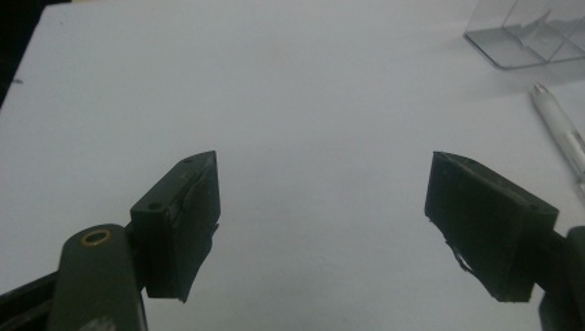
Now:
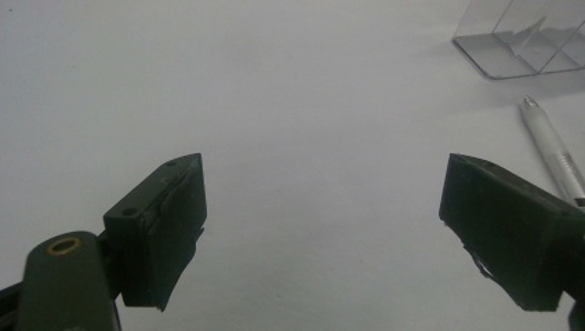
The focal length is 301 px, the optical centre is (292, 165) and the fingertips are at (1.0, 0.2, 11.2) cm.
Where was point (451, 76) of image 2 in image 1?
[464, 68]
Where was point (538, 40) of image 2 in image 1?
[546, 31]
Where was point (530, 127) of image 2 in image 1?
[540, 111]
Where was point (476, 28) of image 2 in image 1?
[486, 23]
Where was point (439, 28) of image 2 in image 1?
[451, 24]
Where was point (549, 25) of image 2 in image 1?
[556, 17]
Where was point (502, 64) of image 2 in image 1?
[513, 55]
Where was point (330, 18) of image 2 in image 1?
[348, 19]
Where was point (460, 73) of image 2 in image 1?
[471, 66]
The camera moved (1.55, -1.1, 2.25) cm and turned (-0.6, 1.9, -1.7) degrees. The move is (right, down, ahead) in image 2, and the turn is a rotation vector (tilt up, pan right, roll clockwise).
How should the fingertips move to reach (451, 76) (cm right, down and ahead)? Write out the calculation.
Match in image 1: (464, 68)
Lens distortion: small
With the camera's turn undone = (464, 68) rotated by (0.6, -1.9, 1.7) degrees = (454, 71)
Shift in y = 71 − 76 = -5 px, too small to triangulate
Depth by eye ≈ 22.7 cm
Right of the camera = (x − centre x) × depth ÷ focal length = (451 − 292) × 22.7 ÷ 301 = 12.0 cm
Down from the camera = (y − centre y) × depth ÷ focal length = (76 − 165) × 22.7 ÷ 301 = -6.7 cm
Offset = (right, down, depth) − fingertips = (12.0, -6.7, 22.7) − (1.0, 0.2, 11.2) = (11.0, -6.9, 11.5) cm
Between the fingers? no
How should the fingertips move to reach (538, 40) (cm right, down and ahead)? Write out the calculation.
Match in image 1: (546, 31)
Lens distortion: small
With the camera's turn undone = (546, 31) rotated by (0.6, -1.9, 1.7) degrees = (534, 38)
Shift in x = 534 − 538 = -4 px, too small to triangulate
Depth by eye ≈ 20.4 cm
Right of the camera ≈ 16.9 cm
Down from the camera ≈ -8.6 cm
Offset = (right, down, depth) − fingertips = (16.9, -8.6, 20.4) − (1.0, 0.2, 11.2) = (15.9, -8.8, 9.2) cm
Between the fingers? no
